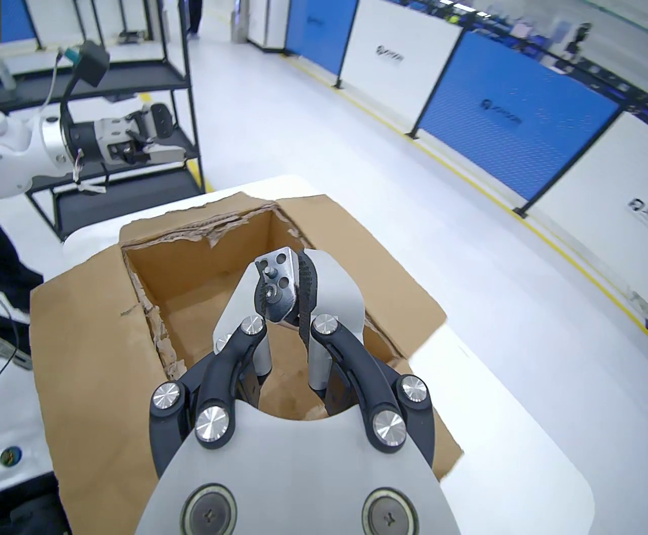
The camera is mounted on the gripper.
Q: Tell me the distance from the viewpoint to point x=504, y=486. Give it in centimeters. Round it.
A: Approx. 36 cm.
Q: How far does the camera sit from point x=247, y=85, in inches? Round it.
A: Approx. 108 in.
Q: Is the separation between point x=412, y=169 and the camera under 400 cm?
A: Yes.
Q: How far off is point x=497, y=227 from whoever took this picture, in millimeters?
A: Approx. 1987 mm.
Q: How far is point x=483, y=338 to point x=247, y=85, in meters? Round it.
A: Approx. 3.33 m.
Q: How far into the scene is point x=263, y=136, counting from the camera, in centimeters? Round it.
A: Approx. 216 cm.
